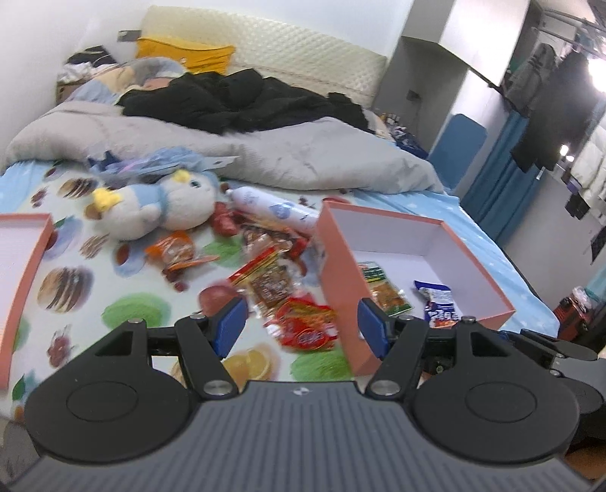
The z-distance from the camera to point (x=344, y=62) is 180.4 cm.
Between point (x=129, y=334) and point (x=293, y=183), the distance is 70.0 cm.
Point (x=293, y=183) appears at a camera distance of 75.4 cm.
